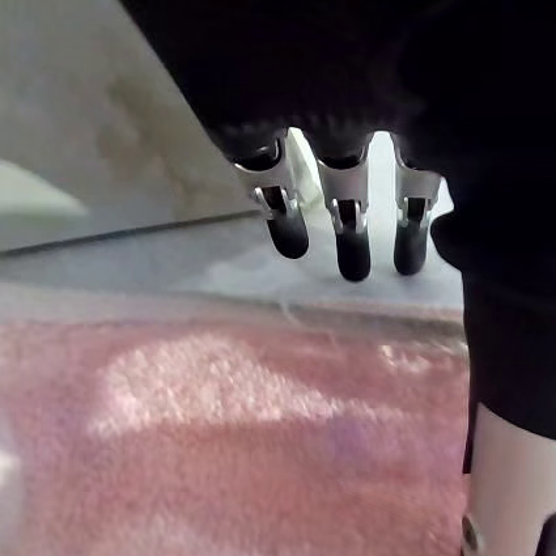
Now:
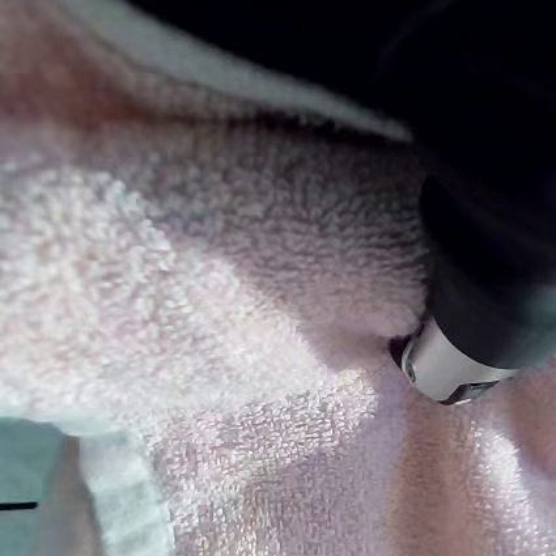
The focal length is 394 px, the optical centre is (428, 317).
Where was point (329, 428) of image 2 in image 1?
out of view
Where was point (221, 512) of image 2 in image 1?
out of view
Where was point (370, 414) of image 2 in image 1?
out of view
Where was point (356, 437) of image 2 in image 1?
out of view
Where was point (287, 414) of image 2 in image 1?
out of view
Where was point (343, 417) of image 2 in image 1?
out of view
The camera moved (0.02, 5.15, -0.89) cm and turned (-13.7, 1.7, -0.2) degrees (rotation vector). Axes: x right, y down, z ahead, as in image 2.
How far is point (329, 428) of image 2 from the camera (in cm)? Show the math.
Match in image 1: out of view, so can't triangulate
Depth by eye ~ 10.7 cm
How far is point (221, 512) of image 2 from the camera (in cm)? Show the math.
Match in image 1: out of view, so can't triangulate
Depth by eye ~ 9.9 cm
